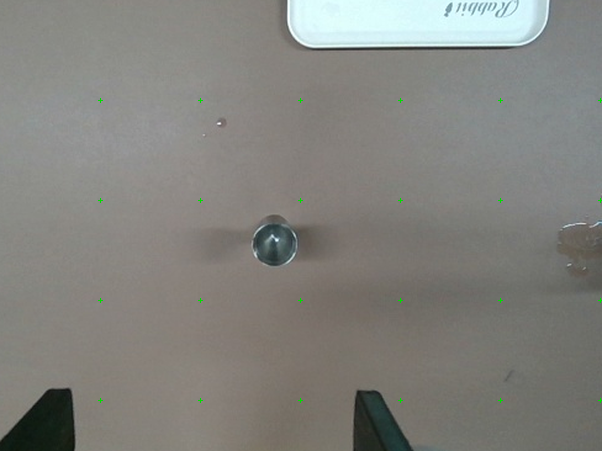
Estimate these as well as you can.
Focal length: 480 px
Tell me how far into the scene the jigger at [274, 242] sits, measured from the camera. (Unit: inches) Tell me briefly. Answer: Close to 20.1 in.
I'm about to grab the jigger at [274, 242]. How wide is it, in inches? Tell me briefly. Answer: About 2.0 in across.
